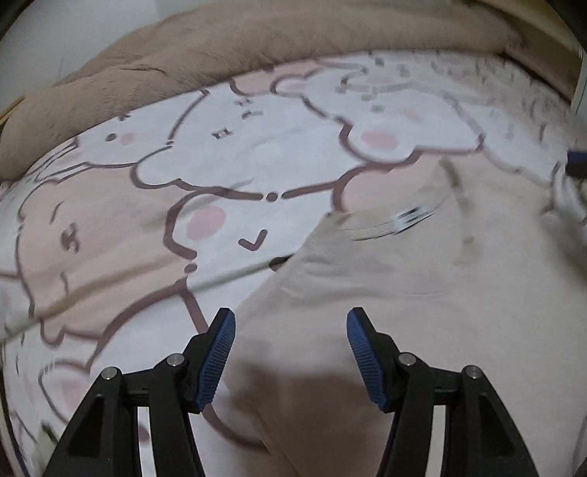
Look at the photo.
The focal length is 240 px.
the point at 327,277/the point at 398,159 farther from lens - the point at 398,159
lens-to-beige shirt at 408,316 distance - 163 mm
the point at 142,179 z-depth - 264 mm
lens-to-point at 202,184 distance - 262 mm
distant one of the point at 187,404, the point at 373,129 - the point at 373,129
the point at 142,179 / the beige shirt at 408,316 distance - 338 mm
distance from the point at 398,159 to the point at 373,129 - 67 mm
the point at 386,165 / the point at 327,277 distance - 151 mm
